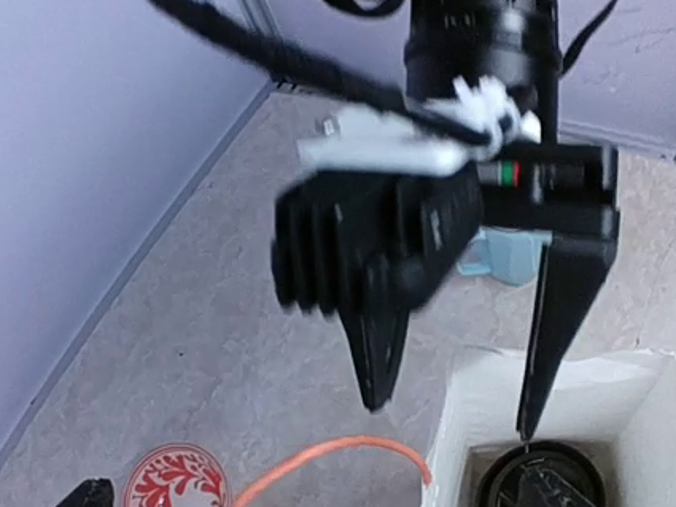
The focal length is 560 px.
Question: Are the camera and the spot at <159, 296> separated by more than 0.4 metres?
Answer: yes

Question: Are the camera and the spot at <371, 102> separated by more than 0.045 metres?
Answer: yes

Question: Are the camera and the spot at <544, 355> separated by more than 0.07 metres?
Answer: yes

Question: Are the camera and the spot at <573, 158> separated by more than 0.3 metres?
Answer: no

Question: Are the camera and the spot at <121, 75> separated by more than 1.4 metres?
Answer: no

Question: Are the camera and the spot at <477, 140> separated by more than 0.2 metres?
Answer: no

